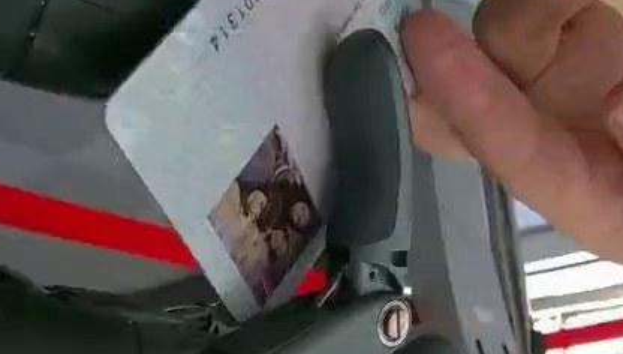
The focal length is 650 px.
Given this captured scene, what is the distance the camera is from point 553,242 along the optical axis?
341.0 cm

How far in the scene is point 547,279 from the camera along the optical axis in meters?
3.524

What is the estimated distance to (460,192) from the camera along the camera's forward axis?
1.351 metres

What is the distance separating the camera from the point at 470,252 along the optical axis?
4.237 ft

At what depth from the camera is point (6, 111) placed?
7.347 feet

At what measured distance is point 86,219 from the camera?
32.25 inches
